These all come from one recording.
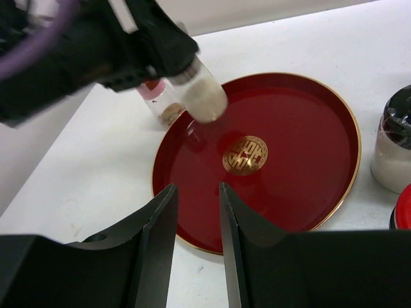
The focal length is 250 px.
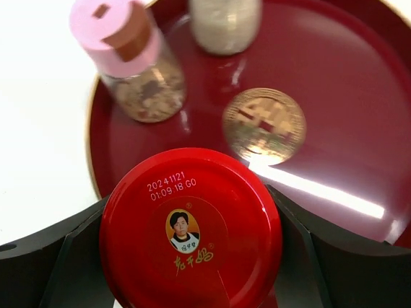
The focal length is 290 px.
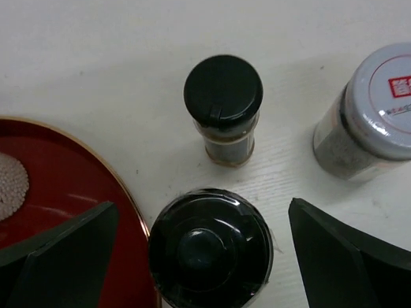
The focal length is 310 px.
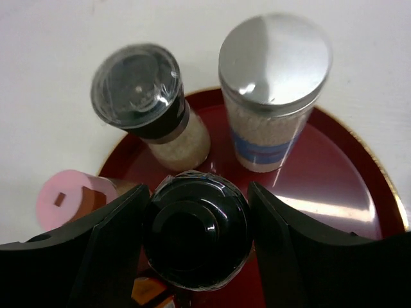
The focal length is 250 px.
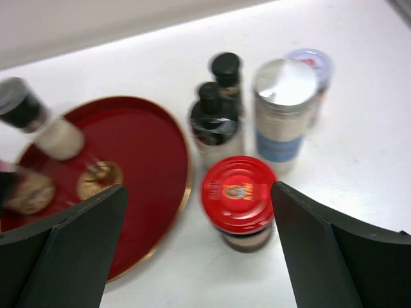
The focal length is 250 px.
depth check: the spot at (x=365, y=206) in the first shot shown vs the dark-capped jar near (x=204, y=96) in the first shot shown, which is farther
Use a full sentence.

Seen from the camera, of the spot at (x=365, y=206) in the first shot shown and the dark-capped jar near (x=204, y=96) in the first shot shown the further one is the dark-capped jar near (x=204, y=96) in the first shot shown.

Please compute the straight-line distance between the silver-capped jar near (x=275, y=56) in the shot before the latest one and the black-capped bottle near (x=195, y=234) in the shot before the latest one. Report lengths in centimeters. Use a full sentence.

The direct distance between the silver-capped jar near (x=275, y=56) in the shot before the latest one and the black-capped bottle near (x=195, y=234) in the shot before the latest one works out to 9.6cm.

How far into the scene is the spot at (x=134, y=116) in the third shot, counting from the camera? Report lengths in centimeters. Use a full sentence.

The range from the camera to the spot at (x=134, y=116) in the third shot is 27.5cm.

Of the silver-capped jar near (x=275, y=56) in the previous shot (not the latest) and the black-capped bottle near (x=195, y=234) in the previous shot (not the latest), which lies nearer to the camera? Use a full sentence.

Looking at the silver-capped jar near (x=275, y=56) in the previous shot (not the latest) and the black-capped bottle near (x=195, y=234) in the previous shot (not the latest), the camera sits closer to the black-capped bottle.

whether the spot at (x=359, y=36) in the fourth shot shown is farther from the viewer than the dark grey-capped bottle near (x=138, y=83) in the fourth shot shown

Yes

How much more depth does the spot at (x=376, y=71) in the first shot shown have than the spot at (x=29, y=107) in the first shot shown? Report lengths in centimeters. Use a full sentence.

Taking the spot at (x=29, y=107) in the first shot shown as the reference, the spot at (x=376, y=71) in the first shot shown is farther away by 18.5cm.

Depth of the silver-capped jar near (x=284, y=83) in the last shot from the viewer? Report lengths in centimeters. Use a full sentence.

Seen from the camera, the silver-capped jar near (x=284, y=83) in the last shot lies at a depth of 22.7cm.

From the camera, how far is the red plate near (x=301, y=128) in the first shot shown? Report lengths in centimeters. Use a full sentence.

The distance between the camera and the red plate near (x=301, y=128) in the first shot shown comes out to 36.4cm.

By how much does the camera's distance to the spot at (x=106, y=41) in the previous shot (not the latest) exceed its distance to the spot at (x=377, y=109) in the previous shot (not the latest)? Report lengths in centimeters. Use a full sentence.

From the viewpoint, the spot at (x=106, y=41) in the previous shot (not the latest) is farther than the spot at (x=377, y=109) in the previous shot (not the latest) by approximately 9.0cm.

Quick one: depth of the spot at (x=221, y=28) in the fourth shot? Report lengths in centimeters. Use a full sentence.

Looking through the camera, the spot at (x=221, y=28) in the fourth shot is about 32.9cm away.

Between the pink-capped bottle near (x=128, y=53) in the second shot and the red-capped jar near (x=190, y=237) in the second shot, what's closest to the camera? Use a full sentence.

Of the pink-capped bottle near (x=128, y=53) in the second shot and the red-capped jar near (x=190, y=237) in the second shot, nearest the camera position is the red-capped jar.

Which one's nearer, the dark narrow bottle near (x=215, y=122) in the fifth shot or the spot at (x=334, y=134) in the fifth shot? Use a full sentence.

Comparing the dark narrow bottle near (x=215, y=122) in the fifth shot and the spot at (x=334, y=134) in the fifth shot, the smaller distance from the camera belongs to the dark narrow bottle near (x=215, y=122) in the fifth shot.

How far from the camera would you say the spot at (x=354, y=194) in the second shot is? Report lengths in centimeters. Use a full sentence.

The spot at (x=354, y=194) in the second shot sits 23.5cm from the camera.

